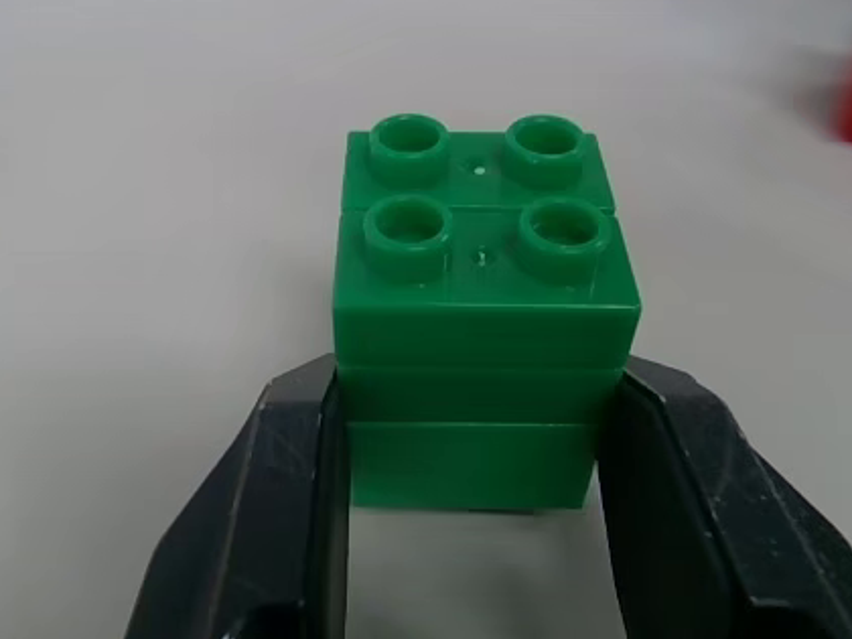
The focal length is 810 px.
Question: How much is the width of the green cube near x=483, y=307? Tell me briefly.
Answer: Something like 0.031 m.

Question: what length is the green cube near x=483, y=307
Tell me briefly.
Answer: I make the green cube near x=483, y=307 about 0.047 m.

